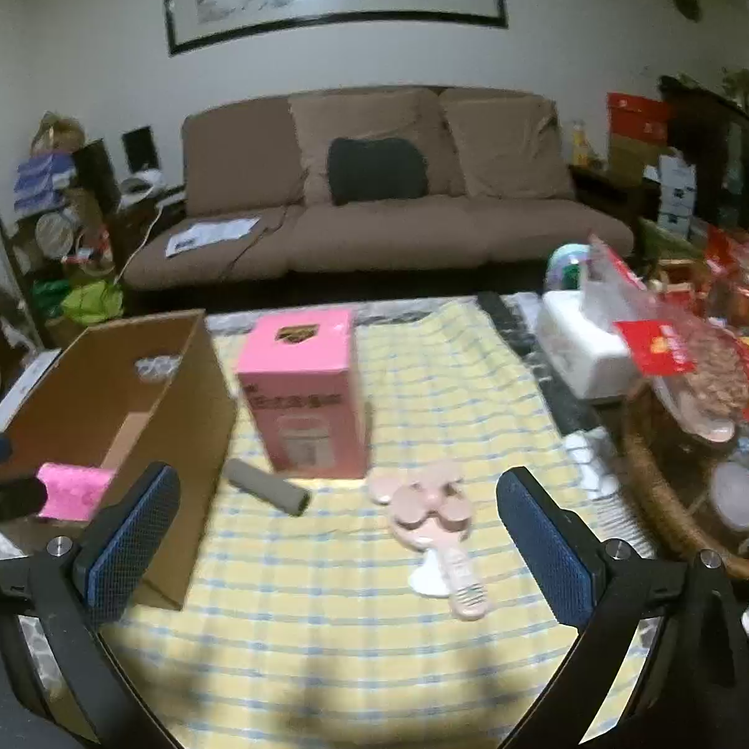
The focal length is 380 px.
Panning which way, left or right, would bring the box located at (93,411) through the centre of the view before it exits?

left

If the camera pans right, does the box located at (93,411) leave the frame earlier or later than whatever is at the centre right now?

earlier

